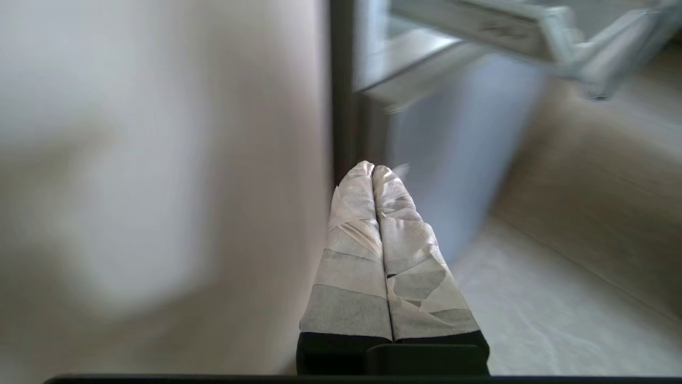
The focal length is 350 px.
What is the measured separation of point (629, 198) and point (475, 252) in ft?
2.39

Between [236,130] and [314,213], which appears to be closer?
[236,130]

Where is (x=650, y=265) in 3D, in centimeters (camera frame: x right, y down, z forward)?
(106.5, 24.3, 118.8)

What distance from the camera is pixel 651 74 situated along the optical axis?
2.00 meters

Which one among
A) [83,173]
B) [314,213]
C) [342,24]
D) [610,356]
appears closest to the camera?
[83,173]

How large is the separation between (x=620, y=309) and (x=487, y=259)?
16.25 inches

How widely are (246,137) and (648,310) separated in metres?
1.34

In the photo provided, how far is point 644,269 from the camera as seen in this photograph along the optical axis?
1.18m

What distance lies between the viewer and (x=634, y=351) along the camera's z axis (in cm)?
100.0

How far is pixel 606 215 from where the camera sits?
134.0 cm

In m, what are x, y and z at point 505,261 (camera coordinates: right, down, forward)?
(0.577, 0.233, 1.214)

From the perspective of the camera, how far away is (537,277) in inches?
46.04

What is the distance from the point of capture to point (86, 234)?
311 millimetres

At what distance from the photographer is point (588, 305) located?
109.8 cm

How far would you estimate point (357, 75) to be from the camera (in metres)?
0.43

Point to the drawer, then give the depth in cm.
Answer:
(564,48), 33.4 cm

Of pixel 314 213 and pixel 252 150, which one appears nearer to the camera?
pixel 252 150

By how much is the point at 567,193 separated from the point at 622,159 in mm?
382
